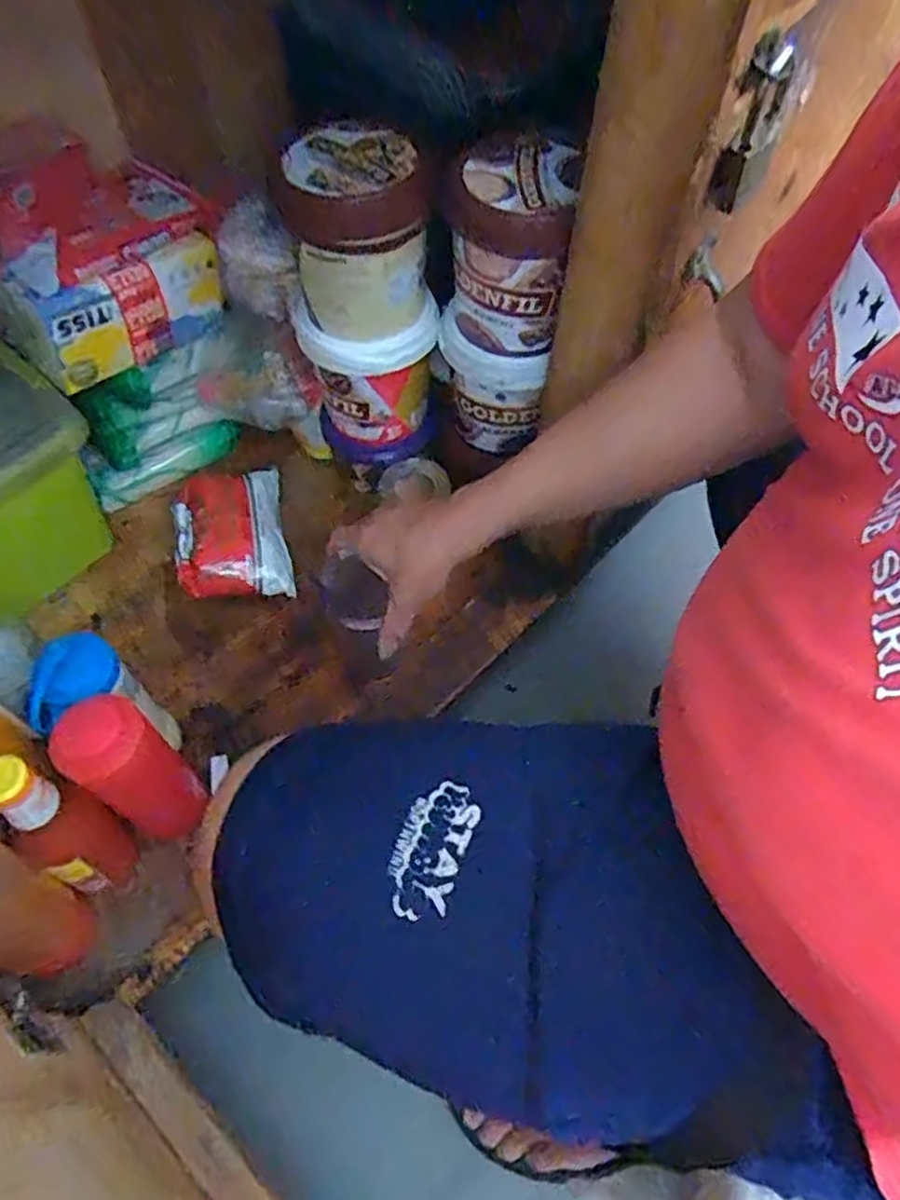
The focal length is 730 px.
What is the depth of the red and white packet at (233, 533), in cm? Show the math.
Edges: (219, 470), (219, 598)
Real span ~ 14.0 cm
Span in pixels = 598 - 470 = 128 px
Depth = focal length * real span / span in pixels = 730 * 14.0 / 128 = 79.8 cm
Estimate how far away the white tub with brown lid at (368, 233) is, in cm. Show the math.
Edges: (351, 123), (366, 374)
Real span ~ 21.2 cm
Span in pixels = sqrt((366 - 351)**2 + (374 - 123)**2) = 251 px
Depth = focal length * real span / span in pixels = 730 * 21.2 / 251 = 61.7 cm
